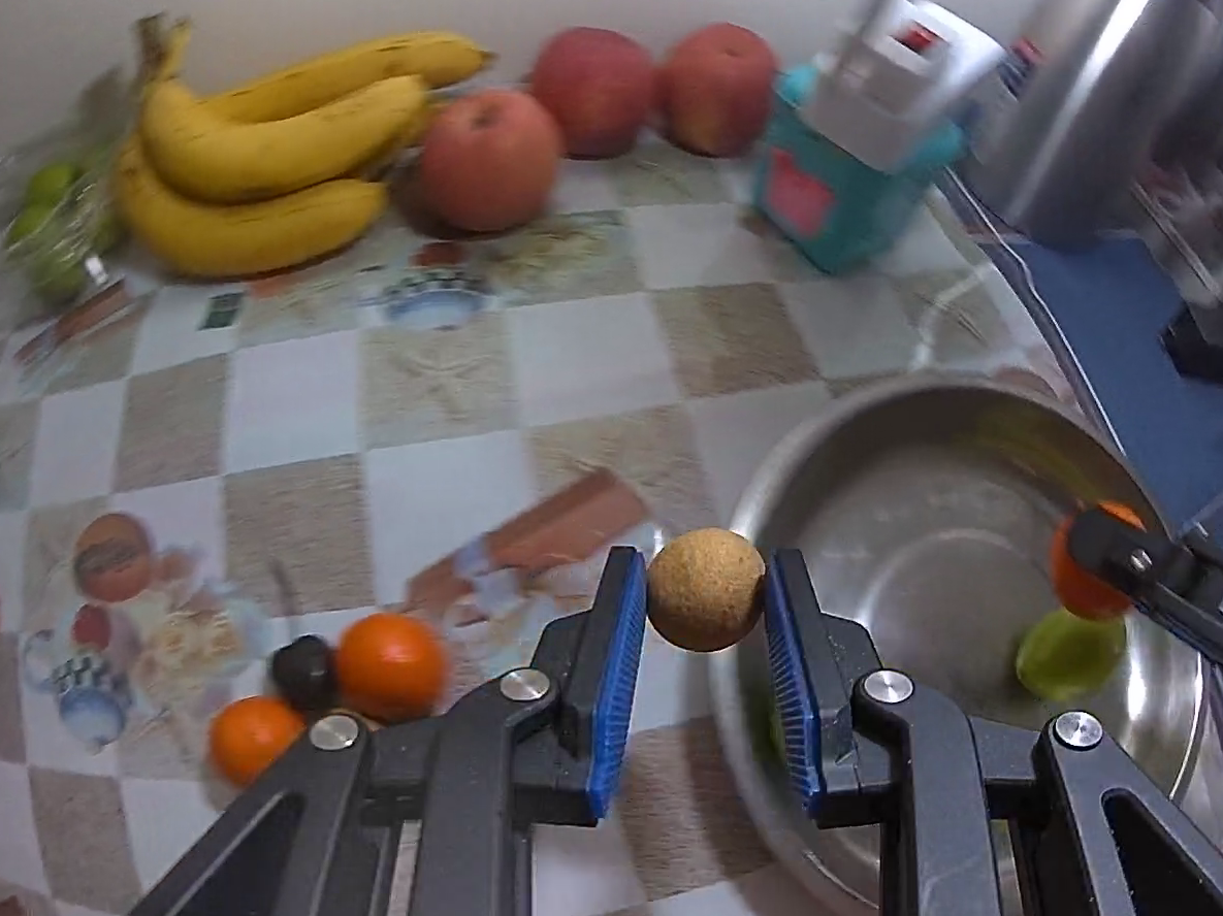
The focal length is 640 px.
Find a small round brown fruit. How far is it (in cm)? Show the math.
Position in the image: (706, 577)
Edges: (705, 528), (705, 651)
Apparent size = 651 - 528 = 123 px
Physical size: about 2.5 cm
Distance = focal length * physical size / apparent size = 640 * 2.5 / 123 = 13.0 cm
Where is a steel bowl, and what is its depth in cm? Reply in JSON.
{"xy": [924, 498], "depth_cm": 26.3}
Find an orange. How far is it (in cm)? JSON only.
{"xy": [390, 656], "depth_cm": 16.4}
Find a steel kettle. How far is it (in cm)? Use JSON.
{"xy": [1141, 28], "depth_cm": 26.2}
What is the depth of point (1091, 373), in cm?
32.9
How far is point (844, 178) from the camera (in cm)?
27.6
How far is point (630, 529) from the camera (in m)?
0.234
